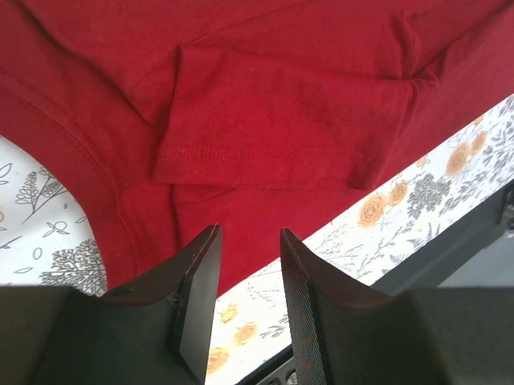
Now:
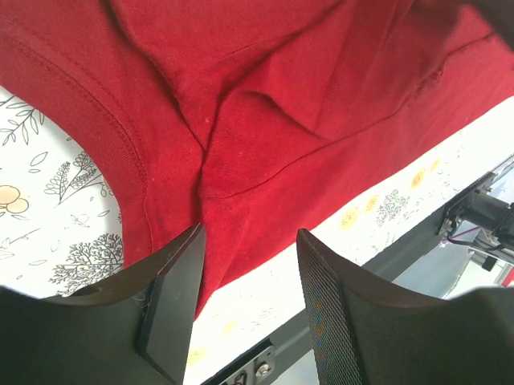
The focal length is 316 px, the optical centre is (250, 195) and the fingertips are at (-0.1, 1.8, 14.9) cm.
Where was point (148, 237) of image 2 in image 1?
[129, 242]
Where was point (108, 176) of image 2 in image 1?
[70, 182]
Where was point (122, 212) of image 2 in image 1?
[90, 218]
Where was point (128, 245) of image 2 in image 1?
[105, 251]
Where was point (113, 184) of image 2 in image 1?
[77, 191]
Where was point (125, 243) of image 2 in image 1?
[101, 248]
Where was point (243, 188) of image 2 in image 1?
[219, 191]
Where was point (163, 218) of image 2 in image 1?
[144, 223]
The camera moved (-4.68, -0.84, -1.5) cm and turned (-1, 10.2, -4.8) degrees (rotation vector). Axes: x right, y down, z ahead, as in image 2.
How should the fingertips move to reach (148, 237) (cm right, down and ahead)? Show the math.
In image 1: (129, 242)
Lens distortion: small
Corrected for the turn = (129, 242) rotated by (1, -10.2, 4.8) degrees = (56, 227)
Parallax in x = 56 - 148 = -92 px
Pixels from centre = 56 - 250 = -194 px
Depth = (focal length * move right - pixels from centre * move ahead) / parallax = (316 * (-4.68) - (-194) * (-1.5)) / (-92) = (-1478.88 - 291) / (-92) = -1769.88 / (-92) = 19.2 cm
Right of the camera = (x - centre x) * depth / focal length = (148 - 250) * 19.2 / 316 = -6.2 cm
Down from the camera = (y - centre y) * depth / focal length = (237 - 195) * 19.2 / 316 = 2.6 cm
From the fingertips = (right, down, depth) - fingertips = (-6.2, 2.6, 19.2) - (-0.1, 1.8, 14.9) = (-6.1, 0.8, 4.3) cm
Between the fingers? no
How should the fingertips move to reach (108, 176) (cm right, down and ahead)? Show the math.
In image 1: (70, 182)
Lens distortion: small
Corrected for the turn = (70, 182) rotated by (1, -10.2, 4.8) degrees = (-12, 155)
Parallax in x = -12 - 108 = -120 px
Pixels from centre = -12 - 250 = -262 px
Depth = (focal length * move right - pixels from centre * move ahead) / parallax = (316 * (-4.68) - (-262) * (-1.5)) / (-120) = (-1478.88 - 393) / (-120) = -1871.88 / (-120) = 15.6 cm
Right of the camera = (x - centre x) * depth / focal length = (108 - 250) * 15.6 / 316 = -7.0 cm
Down from the camera = (y - centre y) * depth / focal length = (176 - 195) * 15.6 / 316 = -0.9 cm
From the fingertips = (right, down, depth) - fingertips = (-7.0, -0.9, 15.6) - (-0.1, 1.8, 14.9) = (-6.9, -2.7, 0.7) cm
Between the fingers? no
